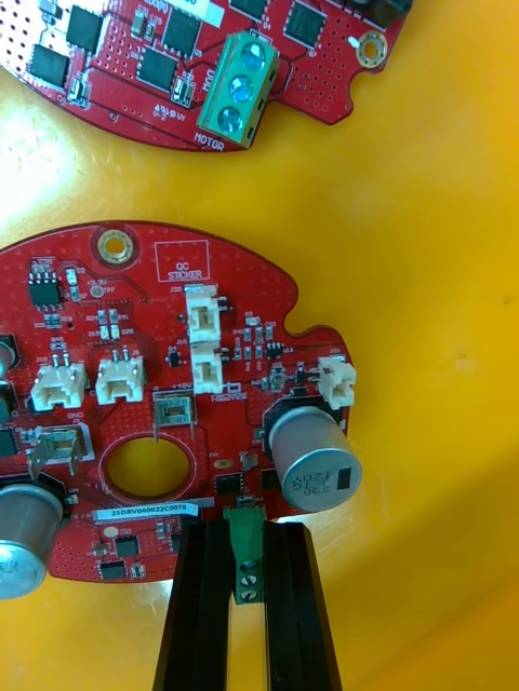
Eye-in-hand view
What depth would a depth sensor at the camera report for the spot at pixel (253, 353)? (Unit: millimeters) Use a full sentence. From where the picture was taken, the spot at pixel (253, 353) is about 90 mm away.
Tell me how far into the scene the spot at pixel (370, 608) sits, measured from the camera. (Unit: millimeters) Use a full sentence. Relative to the camera, the spot at pixel (370, 608) sits at a depth of 128 mm.
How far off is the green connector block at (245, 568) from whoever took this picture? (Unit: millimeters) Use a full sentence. From the lens, the green connector block at (245, 568) is about 92 mm away.
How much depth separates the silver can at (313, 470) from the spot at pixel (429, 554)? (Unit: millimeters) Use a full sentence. From the viewpoint, the spot at pixel (429, 554) is farther than the silver can at (313, 470) by approximately 40 mm.
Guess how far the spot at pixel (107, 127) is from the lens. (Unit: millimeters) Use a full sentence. The estimated depth of the spot at pixel (107, 127) from the camera is 81 mm.
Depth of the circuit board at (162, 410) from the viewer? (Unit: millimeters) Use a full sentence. The circuit board at (162, 410) lies at roughly 91 mm from the camera.
